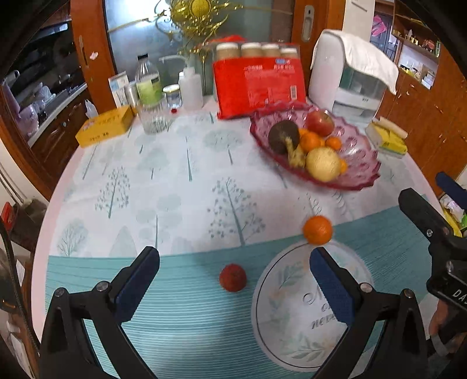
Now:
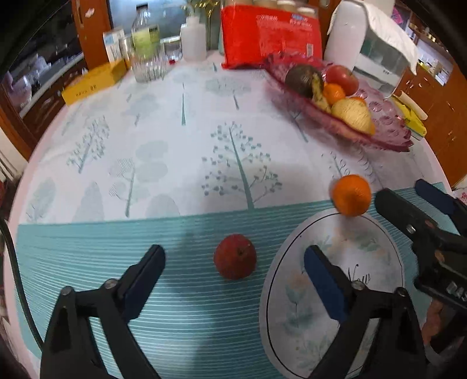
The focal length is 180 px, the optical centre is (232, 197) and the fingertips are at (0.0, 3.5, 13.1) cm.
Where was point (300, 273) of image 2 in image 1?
[278, 287]
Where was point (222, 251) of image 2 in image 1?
[222, 274]
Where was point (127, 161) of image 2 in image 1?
[150, 211]
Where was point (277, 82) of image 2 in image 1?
[259, 144]
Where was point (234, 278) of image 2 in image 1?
[231, 292]
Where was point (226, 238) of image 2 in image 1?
[226, 266]
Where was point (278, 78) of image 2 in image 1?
[260, 139]
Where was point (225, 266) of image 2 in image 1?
[225, 283]
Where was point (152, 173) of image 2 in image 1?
[171, 220]
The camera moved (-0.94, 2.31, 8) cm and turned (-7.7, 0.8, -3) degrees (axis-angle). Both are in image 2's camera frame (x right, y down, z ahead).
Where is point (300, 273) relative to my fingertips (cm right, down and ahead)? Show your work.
Same point in image 1: (278, 287)
Lens distortion: too large to triangulate
Depth ≈ 14.5 cm
Right of the camera ≈ 6.2 cm
Down from the camera ≈ 6.9 cm
From the fingertips = (right, down, depth) - fingertips = (6.2, 6.9, 14.5) - (0.0, 3.5, 13.1) = (6.2, 3.4, 1.4) cm
Between the fingers? no
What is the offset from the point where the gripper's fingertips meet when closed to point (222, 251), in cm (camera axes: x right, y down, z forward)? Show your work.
Same point in image 1: (222, 274)
Lens distortion: small
Corrected for the turn = (222, 274) rotated by (7.7, -0.8, 3) degrees = (217, 246)
Shift in x = 217 - 222 = -5 px, too small to triangulate
Depth ≈ 12.9 cm
Right of the camera = (x - centre x) · depth / focal length = (222 - 232) · 12.9 / 180 = -0.7 cm
Down from the camera = (y - centre y) · depth / focal length = (251 - 197) · 12.9 / 180 = 3.9 cm
From the fingertips = (right, down, depth) - fingertips = (-0.7, 3.9, 12.9) - (0.0, 3.5, 13.1) = (-0.7, 0.4, -0.2) cm
Between the fingers? yes
